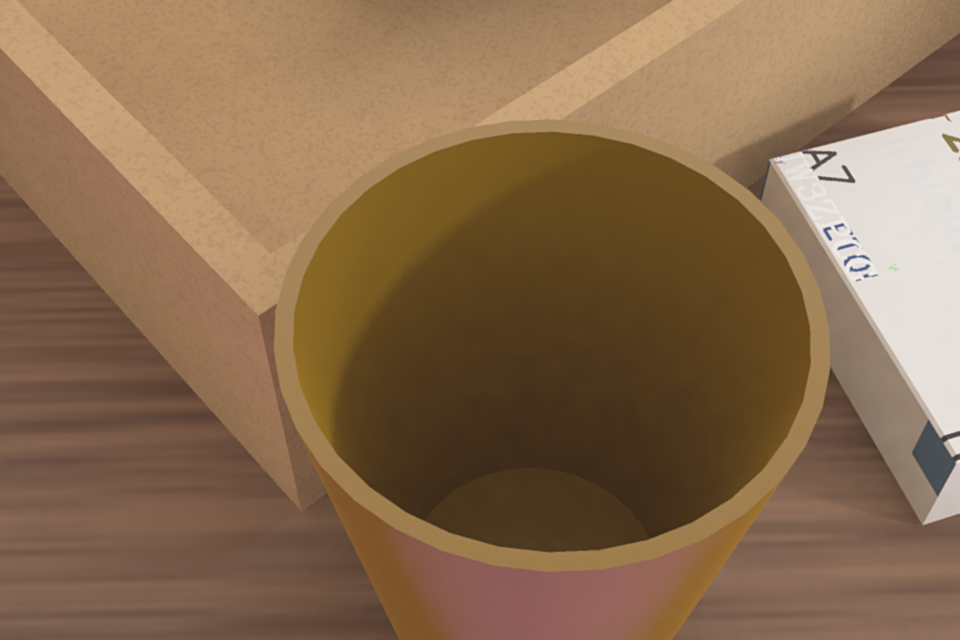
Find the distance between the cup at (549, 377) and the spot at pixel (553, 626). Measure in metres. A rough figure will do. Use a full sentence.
A straight line from the cup at (549, 377) to the spot at pixel (553, 626) would be 0.08 meters long.
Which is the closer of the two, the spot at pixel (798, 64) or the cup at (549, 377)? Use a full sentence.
The spot at pixel (798, 64) and the cup at (549, 377) differ in depth, and the closer of them is the cup at (549, 377).
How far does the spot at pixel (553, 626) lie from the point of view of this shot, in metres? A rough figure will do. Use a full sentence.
The spot at pixel (553, 626) sits 0.22 meters from the camera.
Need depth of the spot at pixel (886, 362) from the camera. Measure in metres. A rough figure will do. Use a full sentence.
The spot at pixel (886, 362) sits 0.31 meters from the camera.
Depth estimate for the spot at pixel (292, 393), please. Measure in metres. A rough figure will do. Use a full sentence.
The distance from the camera to the spot at pixel (292, 393) is 0.21 meters.
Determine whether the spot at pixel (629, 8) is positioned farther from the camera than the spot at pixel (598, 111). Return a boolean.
True
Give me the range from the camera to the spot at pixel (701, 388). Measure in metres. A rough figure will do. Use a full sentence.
The spot at pixel (701, 388) appears at a camera distance of 0.26 meters.
